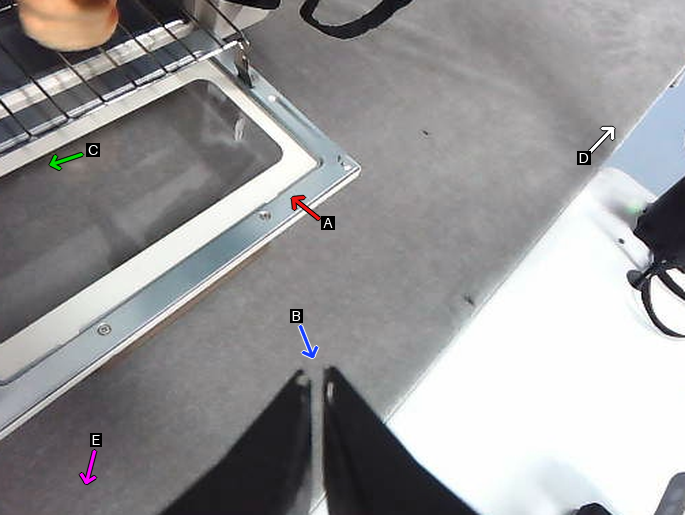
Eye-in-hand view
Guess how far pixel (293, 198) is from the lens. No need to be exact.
408 millimeters

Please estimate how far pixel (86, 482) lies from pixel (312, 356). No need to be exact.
149 millimeters

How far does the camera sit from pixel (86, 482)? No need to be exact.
327 millimeters

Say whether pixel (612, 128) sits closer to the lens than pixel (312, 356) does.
no

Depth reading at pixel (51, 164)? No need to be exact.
415 millimeters

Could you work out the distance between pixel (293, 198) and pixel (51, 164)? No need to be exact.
169 millimeters

